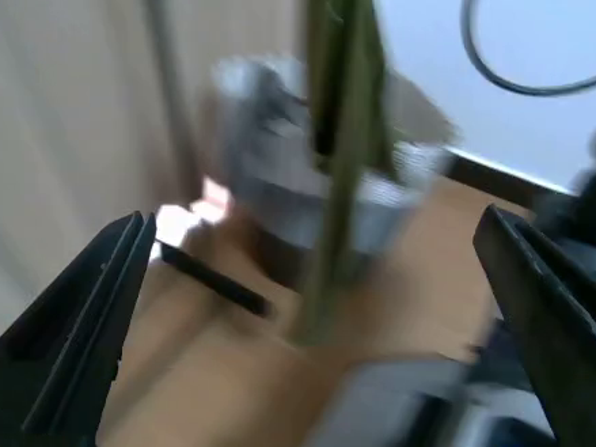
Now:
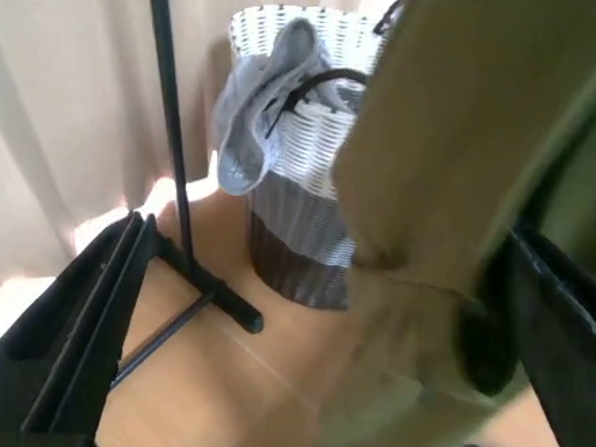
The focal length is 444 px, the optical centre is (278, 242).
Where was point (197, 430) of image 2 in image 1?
[227, 394]
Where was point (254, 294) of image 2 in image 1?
[260, 286]
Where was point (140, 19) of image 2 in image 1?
[147, 81]
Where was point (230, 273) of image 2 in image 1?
[238, 273]
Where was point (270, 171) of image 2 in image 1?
[259, 179]
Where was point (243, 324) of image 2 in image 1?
[254, 309]
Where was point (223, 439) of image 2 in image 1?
[249, 398]
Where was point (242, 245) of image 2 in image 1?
[245, 250]
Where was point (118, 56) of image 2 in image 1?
[133, 110]
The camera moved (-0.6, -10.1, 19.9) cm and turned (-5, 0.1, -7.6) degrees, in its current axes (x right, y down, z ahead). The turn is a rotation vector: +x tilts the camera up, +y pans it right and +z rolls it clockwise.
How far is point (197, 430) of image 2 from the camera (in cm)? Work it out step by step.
Same point in image 1: (227, 394)
Lens distortion: small
Without the rotation = (227, 394) rotated by (5, -0.1, 7.6) degrees = (211, 344)
Shift in y = 344 − 430 = -86 px
Pixels from centre = 344 − 242 = 102 px
Depth = (focal length × move down − pixels from centre × move ahead) ÷ shift = (444 × (-10.1) − 102 × 19.9) ÷ (-86) = (-4484.4 − 2029.8) ÷ (-86) = -6514.2 ÷ (-86) = 75.7 cm
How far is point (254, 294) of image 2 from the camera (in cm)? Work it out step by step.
Same point in image 1: (260, 286)
Lens distortion: small
Without the rotation = (260, 286) rotated by (5, -0.1, 7.6) degrees = (256, 244)
Shift in y = 244 − 294 = -50 px
Pixels from centre = 244 − 242 = 2 px
Depth = (focal length × move down − pixels from centre × move ahead) ÷ shift = (444 × (-10.1) − 2 × 19.9) ÷ (-50) = (-4484.4 − 39.8) ÷ (-50) = -4524.2 ÷ (-50) = 90.5 cm
